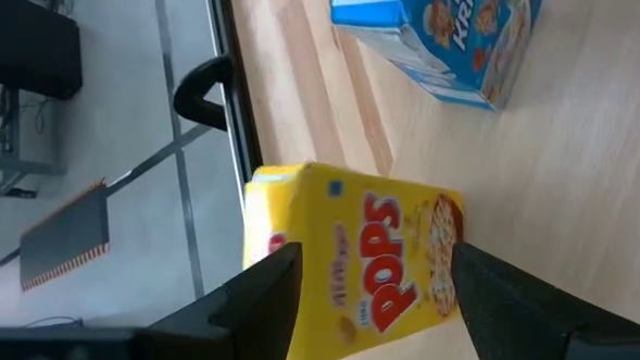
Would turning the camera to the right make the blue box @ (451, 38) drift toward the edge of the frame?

no

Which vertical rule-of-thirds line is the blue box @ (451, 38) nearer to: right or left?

right

